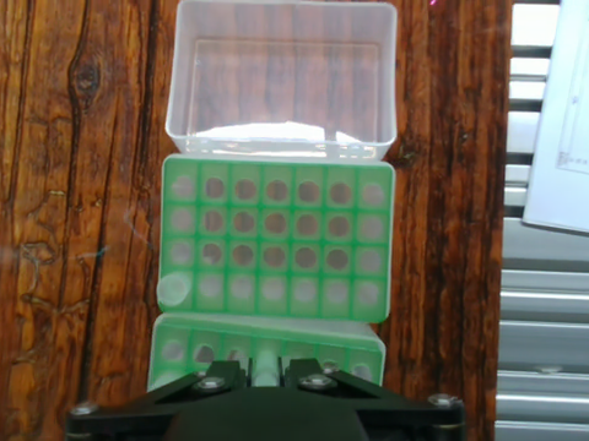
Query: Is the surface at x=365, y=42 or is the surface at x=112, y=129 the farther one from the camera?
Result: The surface at x=112, y=129.
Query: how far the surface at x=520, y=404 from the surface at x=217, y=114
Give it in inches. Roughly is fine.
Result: 13 inches.
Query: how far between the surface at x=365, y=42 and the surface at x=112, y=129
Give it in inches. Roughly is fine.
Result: 8 inches.
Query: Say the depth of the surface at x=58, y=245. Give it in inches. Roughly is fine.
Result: 17 inches.
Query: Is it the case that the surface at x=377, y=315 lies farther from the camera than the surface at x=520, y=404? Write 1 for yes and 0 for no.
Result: 0
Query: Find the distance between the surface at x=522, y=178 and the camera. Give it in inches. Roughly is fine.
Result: 17 inches.
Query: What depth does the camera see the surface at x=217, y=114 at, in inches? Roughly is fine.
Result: 16 inches.
